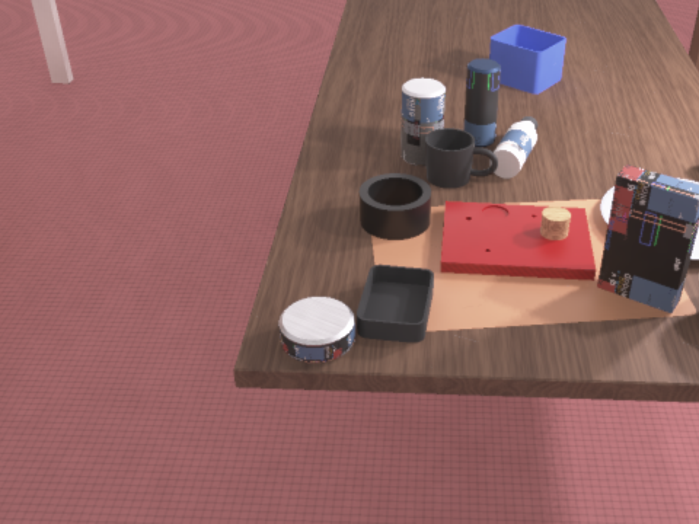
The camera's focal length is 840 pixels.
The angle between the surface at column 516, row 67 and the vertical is 0 degrees.
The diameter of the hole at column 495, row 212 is 38 mm.
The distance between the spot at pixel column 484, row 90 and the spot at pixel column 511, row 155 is 121 mm.
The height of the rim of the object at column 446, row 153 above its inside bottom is 63 mm.
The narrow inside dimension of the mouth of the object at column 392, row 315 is 74 mm.
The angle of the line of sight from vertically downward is 54 degrees.
